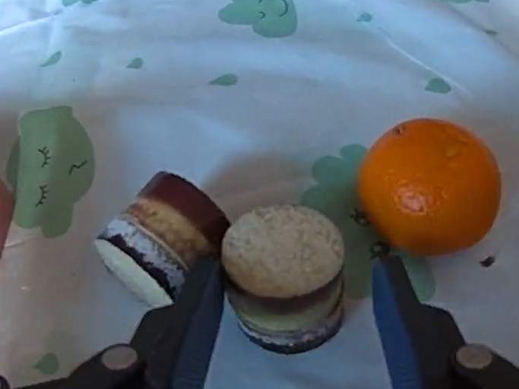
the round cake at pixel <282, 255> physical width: 2.9 centimetres.
